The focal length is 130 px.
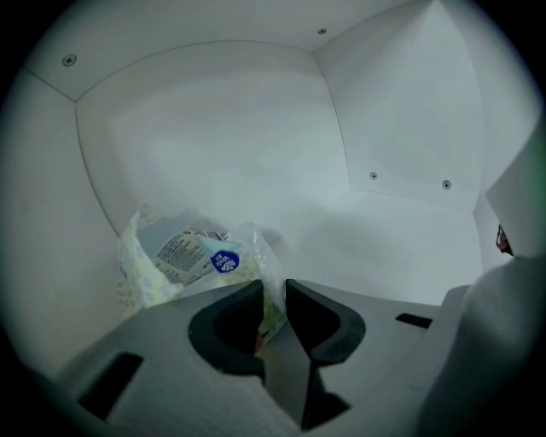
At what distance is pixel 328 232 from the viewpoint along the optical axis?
0.18 meters

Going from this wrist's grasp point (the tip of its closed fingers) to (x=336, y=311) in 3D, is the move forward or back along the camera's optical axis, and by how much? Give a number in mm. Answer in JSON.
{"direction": "back", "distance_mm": 58}

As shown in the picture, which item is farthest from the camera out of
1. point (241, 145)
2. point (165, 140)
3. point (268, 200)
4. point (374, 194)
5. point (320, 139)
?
point (374, 194)

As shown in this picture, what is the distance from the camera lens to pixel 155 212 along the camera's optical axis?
10.0cm

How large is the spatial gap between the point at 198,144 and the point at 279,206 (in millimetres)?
119

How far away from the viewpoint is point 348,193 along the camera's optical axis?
0.24m

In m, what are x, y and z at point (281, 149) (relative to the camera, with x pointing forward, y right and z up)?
(0.153, 0.010, 0.087)

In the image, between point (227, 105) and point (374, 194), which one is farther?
point (374, 194)

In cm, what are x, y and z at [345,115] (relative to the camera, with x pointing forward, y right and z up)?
(18.0, 13.1, 18.7)

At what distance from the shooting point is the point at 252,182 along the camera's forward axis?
0.14 metres

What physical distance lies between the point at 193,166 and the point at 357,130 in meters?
0.26

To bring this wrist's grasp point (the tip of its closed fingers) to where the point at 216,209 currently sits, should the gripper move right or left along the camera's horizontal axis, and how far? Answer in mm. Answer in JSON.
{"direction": "left", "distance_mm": 69}

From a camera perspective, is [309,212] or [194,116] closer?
[194,116]

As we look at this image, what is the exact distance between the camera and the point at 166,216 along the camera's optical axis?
0.11 metres

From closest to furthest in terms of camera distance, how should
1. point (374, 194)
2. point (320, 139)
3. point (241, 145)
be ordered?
point (241, 145) → point (320, 139) → point (374, 194)

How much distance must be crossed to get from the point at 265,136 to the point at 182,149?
0.301 ft

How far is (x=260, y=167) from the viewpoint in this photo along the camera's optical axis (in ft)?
0.48

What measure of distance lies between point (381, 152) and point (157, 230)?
1.082 ft

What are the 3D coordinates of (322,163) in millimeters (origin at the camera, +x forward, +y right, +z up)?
(197, 83, 91)

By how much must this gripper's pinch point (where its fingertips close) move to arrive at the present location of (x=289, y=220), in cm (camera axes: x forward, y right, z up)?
(7.9, 1.6, 5.0)

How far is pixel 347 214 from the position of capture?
19.9 centimetres

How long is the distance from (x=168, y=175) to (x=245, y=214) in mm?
91

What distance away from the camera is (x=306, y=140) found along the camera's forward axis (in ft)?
0.56

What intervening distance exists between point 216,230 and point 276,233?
0.271 ft

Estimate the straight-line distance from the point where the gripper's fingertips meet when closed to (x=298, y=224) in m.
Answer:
0.10

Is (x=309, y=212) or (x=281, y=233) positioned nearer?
(x=281, y=233)

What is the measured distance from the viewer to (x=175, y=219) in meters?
0.11
